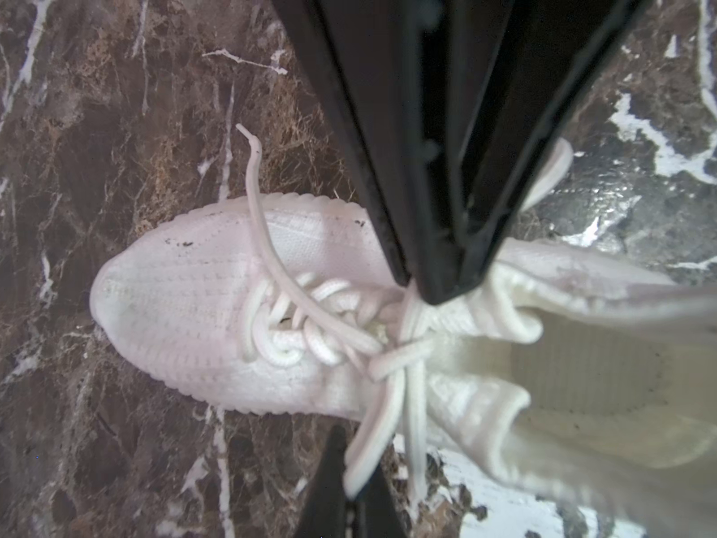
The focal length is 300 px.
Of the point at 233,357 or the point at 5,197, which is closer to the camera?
the point at 233,357

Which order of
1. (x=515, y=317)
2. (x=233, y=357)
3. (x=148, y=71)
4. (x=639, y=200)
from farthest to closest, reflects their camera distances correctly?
1. (x=148, y=71)
2. (x=639, y=200)
3. (x=233, y=357)
4. (x=515, y=317)

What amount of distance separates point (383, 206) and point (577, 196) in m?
0.128

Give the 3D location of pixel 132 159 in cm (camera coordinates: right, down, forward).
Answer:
(-13.5, -6.1, 17.5)

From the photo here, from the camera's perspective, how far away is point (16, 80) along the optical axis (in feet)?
0.633

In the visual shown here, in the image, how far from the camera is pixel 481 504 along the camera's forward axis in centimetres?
13.4

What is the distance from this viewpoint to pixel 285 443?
148 mm

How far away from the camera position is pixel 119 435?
0.160 m

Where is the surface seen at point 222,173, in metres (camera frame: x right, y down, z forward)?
(-0.076, -0.050, 0.166)

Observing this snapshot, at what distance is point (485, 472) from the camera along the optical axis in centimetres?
7.4

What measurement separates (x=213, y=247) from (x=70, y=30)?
7.79 inches

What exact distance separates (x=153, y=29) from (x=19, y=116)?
107mm

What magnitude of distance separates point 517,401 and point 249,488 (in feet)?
0.457

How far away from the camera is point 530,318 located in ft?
0.250

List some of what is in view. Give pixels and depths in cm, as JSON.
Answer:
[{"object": "knot", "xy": [387, 363], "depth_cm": 7.6}]

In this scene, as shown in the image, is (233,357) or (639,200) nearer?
(233,357)

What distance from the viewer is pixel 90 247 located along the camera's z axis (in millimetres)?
173

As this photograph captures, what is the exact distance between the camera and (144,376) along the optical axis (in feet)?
0.529
